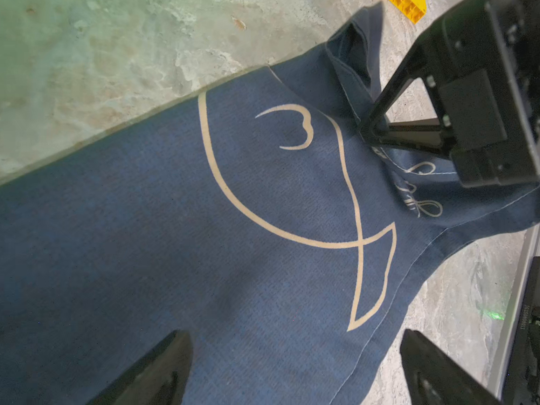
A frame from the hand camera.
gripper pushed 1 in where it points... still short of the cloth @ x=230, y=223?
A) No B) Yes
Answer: B
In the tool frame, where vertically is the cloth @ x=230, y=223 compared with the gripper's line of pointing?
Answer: up by 0.3 in
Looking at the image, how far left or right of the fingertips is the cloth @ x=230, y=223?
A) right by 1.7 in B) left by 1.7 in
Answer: B
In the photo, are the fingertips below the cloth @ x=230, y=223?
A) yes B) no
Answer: A
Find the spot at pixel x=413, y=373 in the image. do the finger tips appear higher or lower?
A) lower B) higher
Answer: B
